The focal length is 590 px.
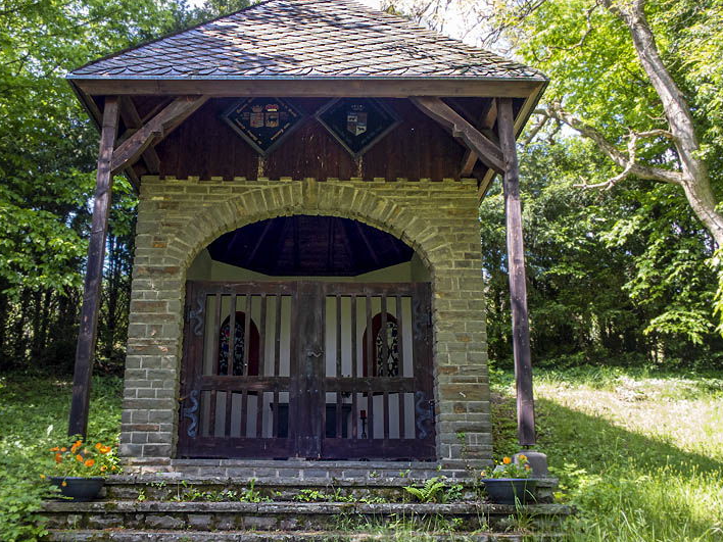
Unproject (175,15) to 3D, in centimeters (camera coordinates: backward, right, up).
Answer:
(-1442, -461, 629)

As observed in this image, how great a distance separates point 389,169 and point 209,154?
1874 mm

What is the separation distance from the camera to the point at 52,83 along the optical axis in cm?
983

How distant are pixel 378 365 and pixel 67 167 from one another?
25.5 ft

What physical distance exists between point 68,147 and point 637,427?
11345 millimetres

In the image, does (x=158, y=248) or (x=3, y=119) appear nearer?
(x=158, y=248)

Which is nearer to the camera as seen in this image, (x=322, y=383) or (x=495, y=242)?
(x=322, y=383)

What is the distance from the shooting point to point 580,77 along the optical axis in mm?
14025

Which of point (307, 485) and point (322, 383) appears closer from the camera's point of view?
point (307, 485)

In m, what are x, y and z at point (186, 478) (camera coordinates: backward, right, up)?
(-4.35, -1.32, -1.56)

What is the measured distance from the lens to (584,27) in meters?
13.3

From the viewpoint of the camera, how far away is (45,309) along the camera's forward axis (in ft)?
41.8

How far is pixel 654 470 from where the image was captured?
245 inches

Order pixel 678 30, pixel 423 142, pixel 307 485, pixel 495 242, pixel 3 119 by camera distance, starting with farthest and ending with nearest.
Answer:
1. pixel 495 242
2. pixel 678 30
3. pixel 3 119
4. pixel 423 142
5. pixel 307 485

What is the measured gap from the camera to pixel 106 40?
36.2ft

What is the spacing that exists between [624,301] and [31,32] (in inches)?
563

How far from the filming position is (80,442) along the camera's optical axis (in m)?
4.33

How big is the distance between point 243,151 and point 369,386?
9.16 ft

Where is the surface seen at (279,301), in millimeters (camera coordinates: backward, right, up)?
(-6312, -891, -331)

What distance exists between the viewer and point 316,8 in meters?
6.72

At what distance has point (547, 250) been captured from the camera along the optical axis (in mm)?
15817

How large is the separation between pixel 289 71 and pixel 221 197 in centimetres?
162

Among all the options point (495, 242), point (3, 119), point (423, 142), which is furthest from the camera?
point (495, 242)
